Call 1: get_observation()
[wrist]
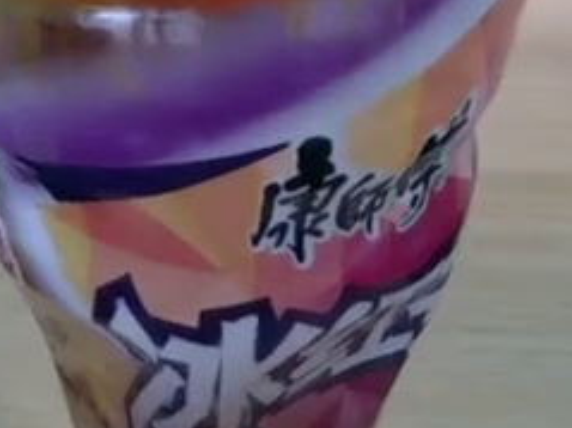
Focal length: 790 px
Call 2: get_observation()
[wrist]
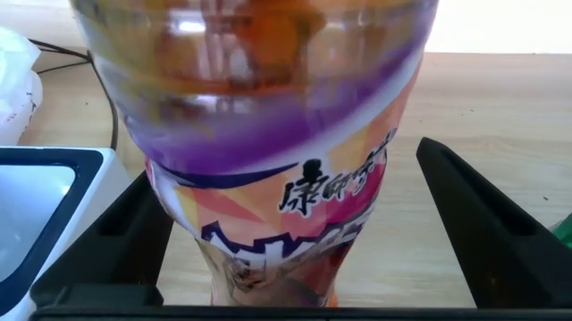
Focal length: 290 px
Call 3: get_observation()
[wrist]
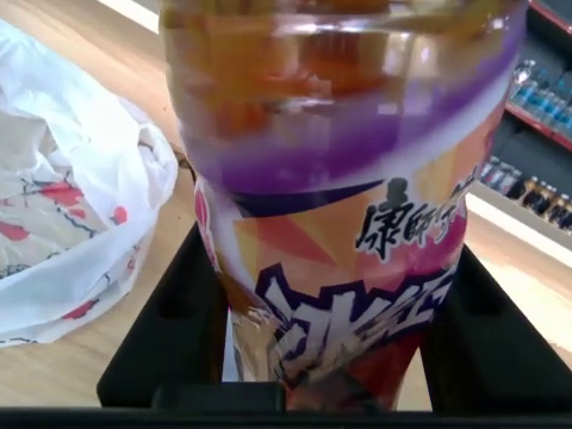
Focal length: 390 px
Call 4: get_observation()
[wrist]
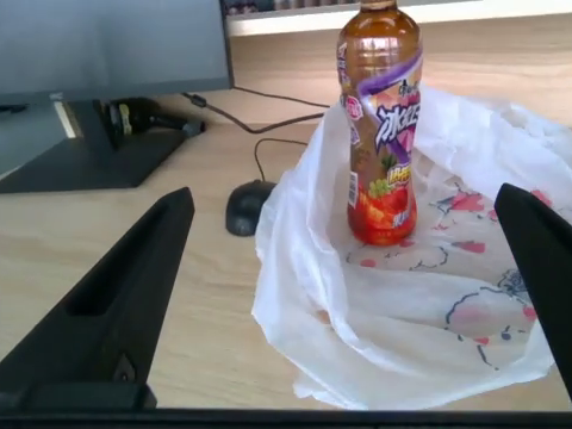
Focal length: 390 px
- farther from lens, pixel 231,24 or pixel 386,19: pixel 231,24
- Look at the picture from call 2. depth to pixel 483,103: 34.3 centimetres
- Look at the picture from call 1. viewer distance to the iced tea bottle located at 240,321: 7.4 centimetres
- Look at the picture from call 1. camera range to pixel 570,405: 23.8 centimetres
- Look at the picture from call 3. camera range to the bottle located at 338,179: 6.2 centimetres
